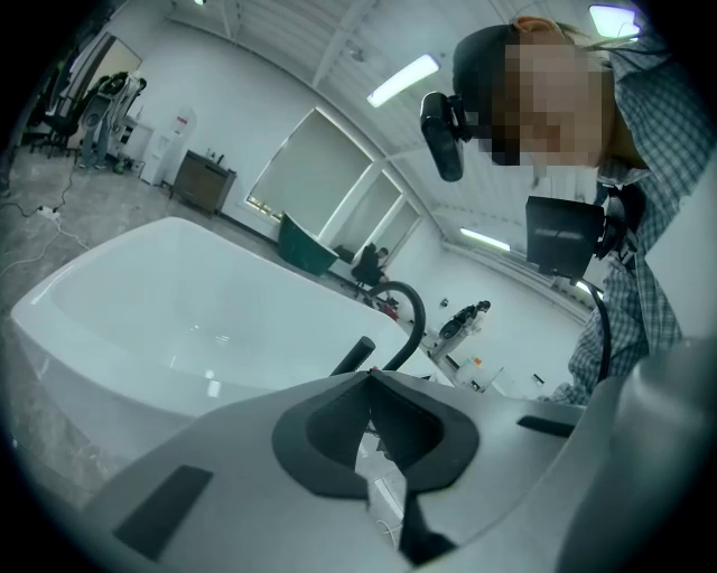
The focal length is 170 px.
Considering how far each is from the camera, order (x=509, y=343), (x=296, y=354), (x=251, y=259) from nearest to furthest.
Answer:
(x=251, y=259) < (x=296, y=354) < (x=509, y=343)

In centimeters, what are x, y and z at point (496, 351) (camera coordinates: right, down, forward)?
(298.7, 147.8, 306.5)

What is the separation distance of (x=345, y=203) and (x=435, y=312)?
144.93 inches

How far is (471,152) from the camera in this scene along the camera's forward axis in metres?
1.837

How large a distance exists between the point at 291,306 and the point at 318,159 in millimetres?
3248

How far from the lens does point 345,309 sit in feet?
3.641

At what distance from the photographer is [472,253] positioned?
3.942m

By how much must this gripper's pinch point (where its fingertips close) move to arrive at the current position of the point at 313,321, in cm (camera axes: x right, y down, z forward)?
(-31.7, 16.4, 88.5)

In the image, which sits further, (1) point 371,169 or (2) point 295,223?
(1) point 371,169

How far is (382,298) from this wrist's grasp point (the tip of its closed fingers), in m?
4.468

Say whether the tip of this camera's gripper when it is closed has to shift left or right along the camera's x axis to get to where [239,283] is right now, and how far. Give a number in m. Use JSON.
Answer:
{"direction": "left", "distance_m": 0.622}

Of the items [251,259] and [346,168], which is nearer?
[251,259]

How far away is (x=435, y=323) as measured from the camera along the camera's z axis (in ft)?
14.499

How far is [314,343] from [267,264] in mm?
565

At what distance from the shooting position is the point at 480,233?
123.52 inches

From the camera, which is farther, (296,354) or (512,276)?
(512,276)

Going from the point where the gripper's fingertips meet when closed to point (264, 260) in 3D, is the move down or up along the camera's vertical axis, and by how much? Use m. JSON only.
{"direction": "up", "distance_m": 0.185}

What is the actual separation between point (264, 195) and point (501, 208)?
441.1 centimetres

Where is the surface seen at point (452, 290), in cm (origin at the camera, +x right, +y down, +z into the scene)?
(245.7, 11.3, 437.5)

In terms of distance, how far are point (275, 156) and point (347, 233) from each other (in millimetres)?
2169

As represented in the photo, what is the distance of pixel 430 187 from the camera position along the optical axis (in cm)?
338.8

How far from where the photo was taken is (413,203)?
3.937 m

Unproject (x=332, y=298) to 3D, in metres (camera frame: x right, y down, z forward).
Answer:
(-0.196, 0.074, 1.034)

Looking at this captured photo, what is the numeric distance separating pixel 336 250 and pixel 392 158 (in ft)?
7.563

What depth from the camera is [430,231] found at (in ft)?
14.685

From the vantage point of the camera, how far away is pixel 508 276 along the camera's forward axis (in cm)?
337.9

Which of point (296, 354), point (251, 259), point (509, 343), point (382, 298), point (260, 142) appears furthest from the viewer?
point (382, 298)
